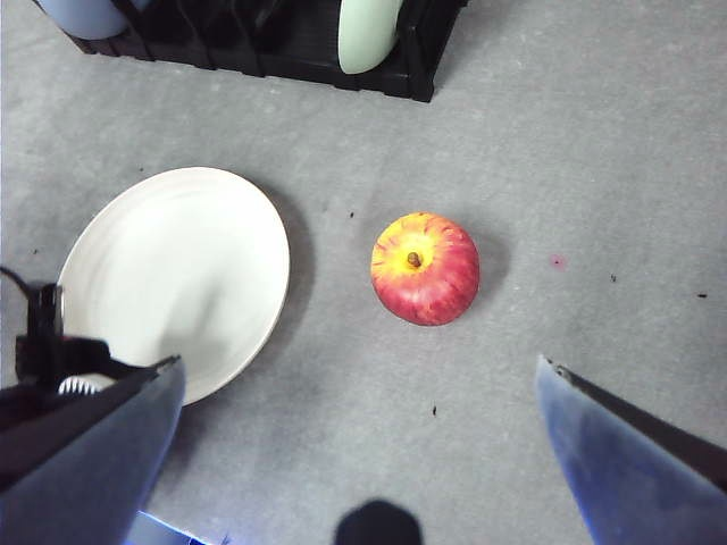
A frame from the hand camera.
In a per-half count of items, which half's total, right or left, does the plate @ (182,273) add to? Left
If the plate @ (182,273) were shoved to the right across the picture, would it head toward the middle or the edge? The middle
